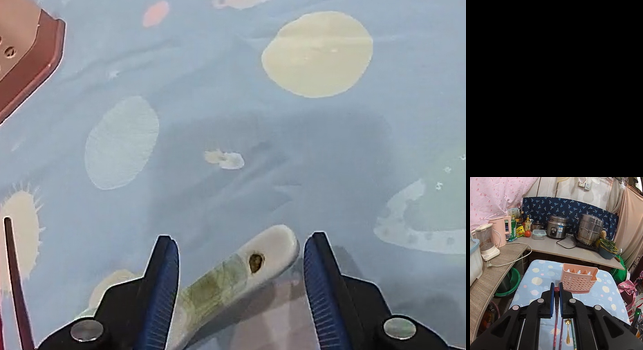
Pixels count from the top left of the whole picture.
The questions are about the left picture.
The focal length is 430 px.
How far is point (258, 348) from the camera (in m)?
0.13
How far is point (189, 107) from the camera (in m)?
0.20
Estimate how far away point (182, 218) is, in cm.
17.0
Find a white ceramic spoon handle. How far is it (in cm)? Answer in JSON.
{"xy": [238, 274], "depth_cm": 14.0}
